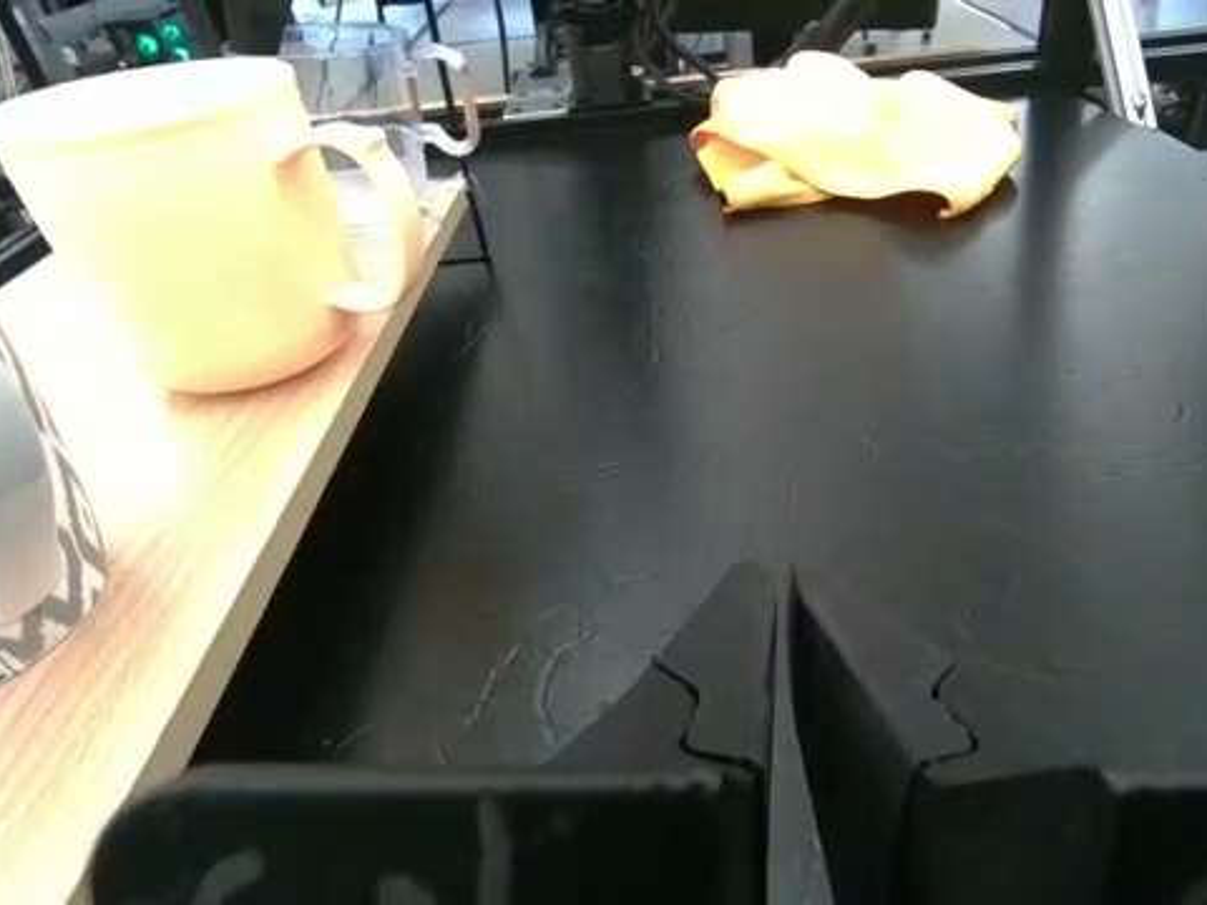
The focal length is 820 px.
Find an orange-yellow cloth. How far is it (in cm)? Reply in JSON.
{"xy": [818, 129], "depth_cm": 47.4}
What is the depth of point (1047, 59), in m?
0.613
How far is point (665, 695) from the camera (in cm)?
6.8
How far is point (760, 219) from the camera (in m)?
0.458
